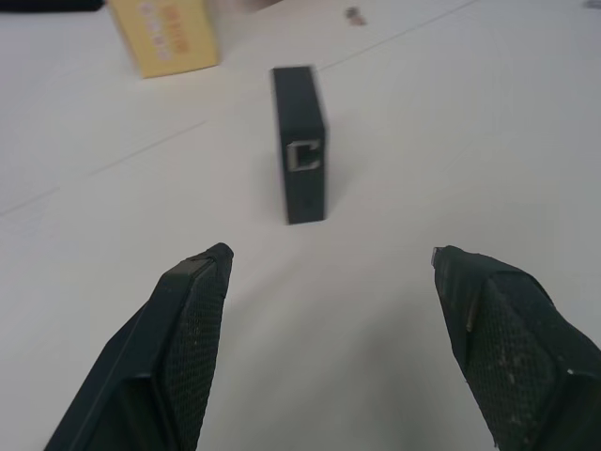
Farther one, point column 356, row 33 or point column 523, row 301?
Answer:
point column 356, row 33
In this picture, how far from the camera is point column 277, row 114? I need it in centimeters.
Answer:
15.4 centimeters
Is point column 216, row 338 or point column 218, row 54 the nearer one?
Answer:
point column 216, row 338
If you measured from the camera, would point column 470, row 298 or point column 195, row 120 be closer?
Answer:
point column 470, row 298
